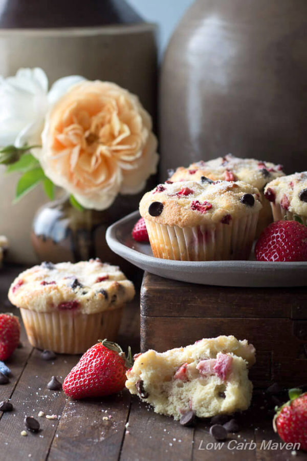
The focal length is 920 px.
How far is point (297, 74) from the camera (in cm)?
65.5
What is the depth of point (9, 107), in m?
0.66
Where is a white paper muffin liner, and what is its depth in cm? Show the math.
Position in the image: (203, 241)
Edge pixels: (150, 243), (254, 237)
Apparent size = √((254 - 150)² + (243 - 237)²) = 104 px
Physical size ≈ 6.0 cm
Distance = focal length · physical size / apparent size = 920 · 6.0 / 104 = 53.1 cm
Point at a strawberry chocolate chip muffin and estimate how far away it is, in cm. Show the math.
Position in the image: (195, 378)
Edge pixels: (126, 385), (247, 372)
Apparent size = √((247 - 126)² + (385 - 372)²) = 122 px
Physical size ≈ 6.6 cm
Distance = focal length · physical size / apparent size = 920 · 6.6 / 122 = 49.8 cm
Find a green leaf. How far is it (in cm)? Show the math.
Position in the image: (28, 182)
Edge pixels: (14, 201), (42, 168)
Apparent size = √((42 - 14)² + (201 - 168)²) = 43 px
Physical size ≈ 3.2 cm
Distance = focal length · physical size / apparent size = 920 · 3.2 / 43 = 68.5 cm
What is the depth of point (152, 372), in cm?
49.7
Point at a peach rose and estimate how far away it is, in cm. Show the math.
Position in the image: (99, 143)
Edge pixels: (90, 82), (106, 208)
Apparent size = √((106 - 90)² + (208 - 82)²) = 127 px
Physical size ≈ 9.0 cm
Distance = focal length · physical size / apparent size = 920 · 9.0 / 127 = 65.2 cm
